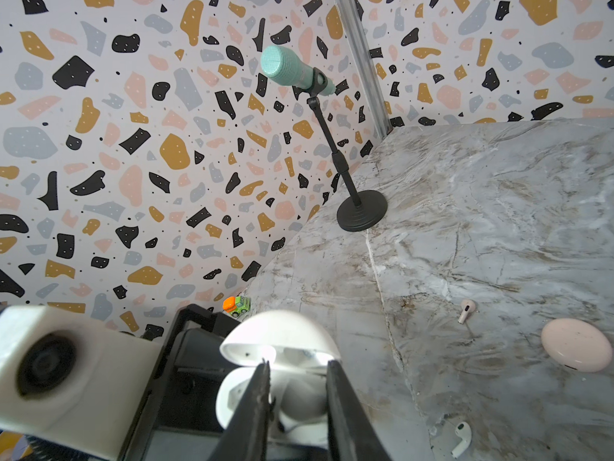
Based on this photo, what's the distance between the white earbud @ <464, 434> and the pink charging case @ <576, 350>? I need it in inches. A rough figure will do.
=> roughly 5 in
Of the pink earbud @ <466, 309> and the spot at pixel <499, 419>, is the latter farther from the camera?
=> no
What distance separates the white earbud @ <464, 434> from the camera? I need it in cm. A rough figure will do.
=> roughly 27 cm
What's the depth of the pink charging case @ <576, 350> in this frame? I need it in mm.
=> roughly 266 mm
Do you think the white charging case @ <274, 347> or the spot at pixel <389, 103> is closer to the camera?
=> the white charging case @ <274, 347>
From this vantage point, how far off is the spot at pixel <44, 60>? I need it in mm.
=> roughly 398 mm
